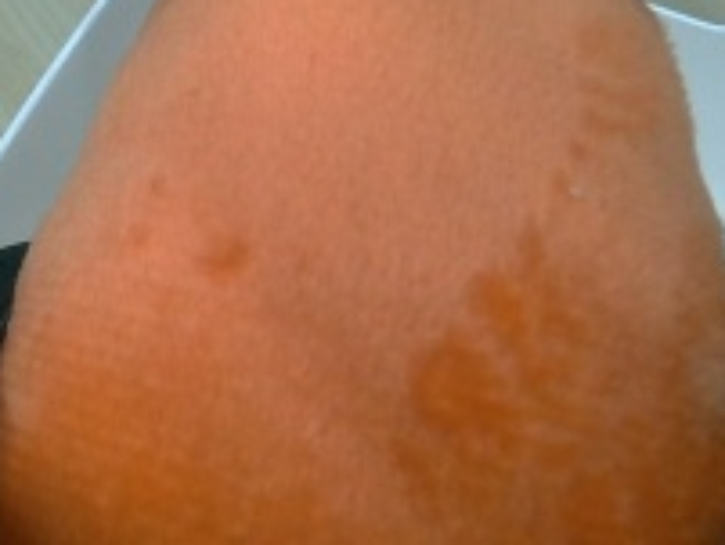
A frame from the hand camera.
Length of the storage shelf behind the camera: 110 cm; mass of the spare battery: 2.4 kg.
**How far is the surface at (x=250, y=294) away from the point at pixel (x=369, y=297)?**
Roughly 0.9 cm.

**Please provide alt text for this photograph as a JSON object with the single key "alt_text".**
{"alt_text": "Blurry close-up of an orange, skin-like surface with darker brownish patches, with pale edges on either side."}

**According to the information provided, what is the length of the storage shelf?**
The storage shelf is 110 cm long.

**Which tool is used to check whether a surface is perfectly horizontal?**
A spirit level

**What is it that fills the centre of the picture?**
An orange, skin-like surface with darker patches

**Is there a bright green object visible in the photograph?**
No, there is not.

